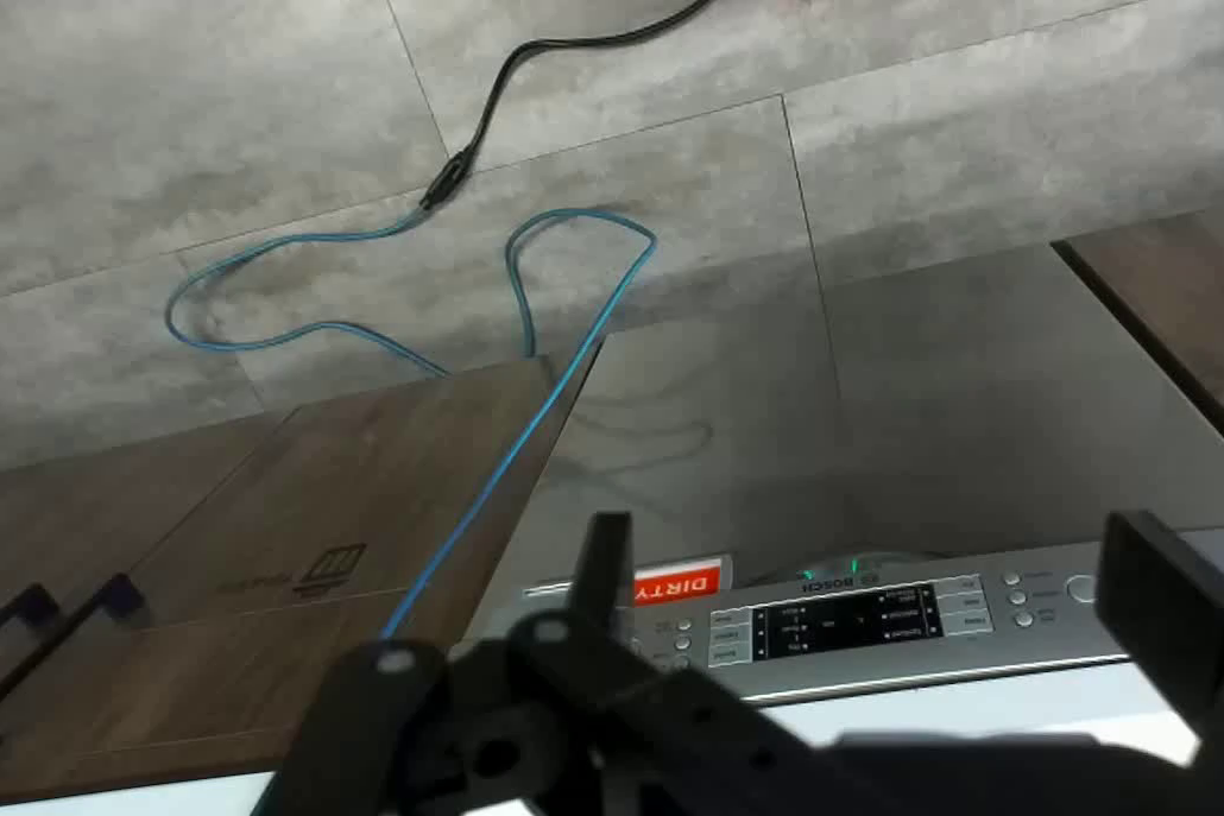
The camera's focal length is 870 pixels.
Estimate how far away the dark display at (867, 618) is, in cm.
54.8
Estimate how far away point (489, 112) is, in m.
1.14
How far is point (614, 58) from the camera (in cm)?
108.6
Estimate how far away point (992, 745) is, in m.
0.10
